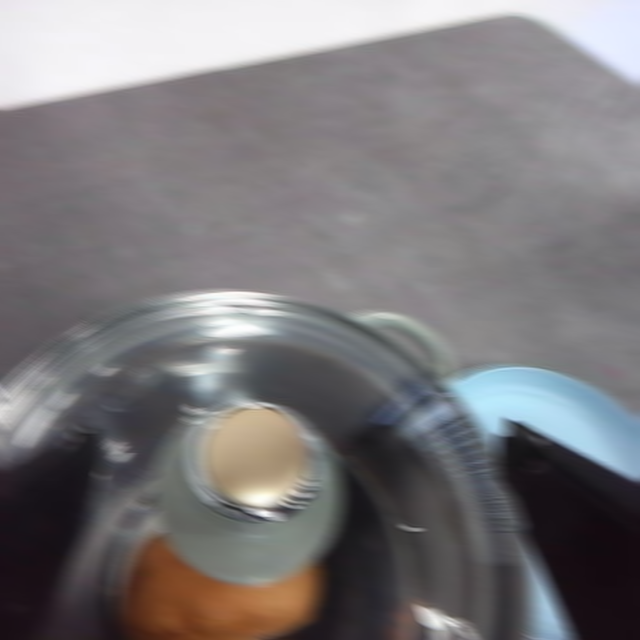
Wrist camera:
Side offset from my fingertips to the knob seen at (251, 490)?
Left by 1.8 centimeters.
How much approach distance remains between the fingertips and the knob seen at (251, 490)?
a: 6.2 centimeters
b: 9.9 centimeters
a
